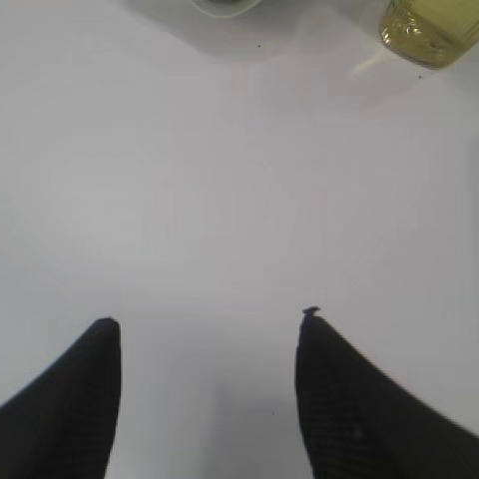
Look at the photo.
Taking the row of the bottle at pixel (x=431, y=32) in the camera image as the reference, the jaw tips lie below it.
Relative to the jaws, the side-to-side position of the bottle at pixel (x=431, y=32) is 149 mm right.
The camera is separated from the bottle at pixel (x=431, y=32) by 328 mm.
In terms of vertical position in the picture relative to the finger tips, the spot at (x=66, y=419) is further down.
